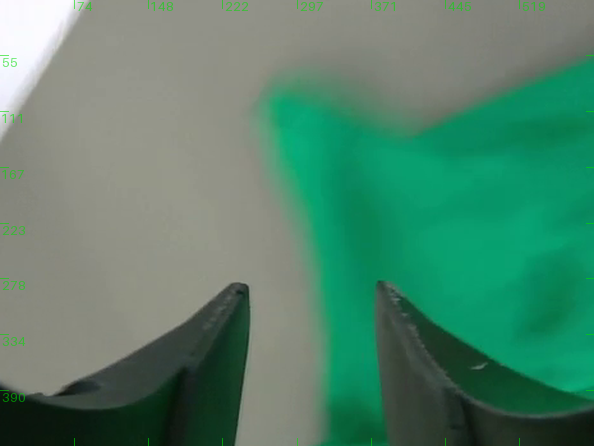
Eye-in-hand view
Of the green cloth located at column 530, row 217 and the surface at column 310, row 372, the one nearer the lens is the green cloth located at column 530, row 217.
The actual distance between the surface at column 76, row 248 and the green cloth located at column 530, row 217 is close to 31.0 centimetres.
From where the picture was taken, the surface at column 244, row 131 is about 29.4 centimetres away.
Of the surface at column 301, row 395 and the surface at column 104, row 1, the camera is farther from the surface at column 104, row 1.
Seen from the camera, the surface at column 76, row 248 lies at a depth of 37.3 centimetres.
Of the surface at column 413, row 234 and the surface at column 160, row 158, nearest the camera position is the surface at column 413, row 234.
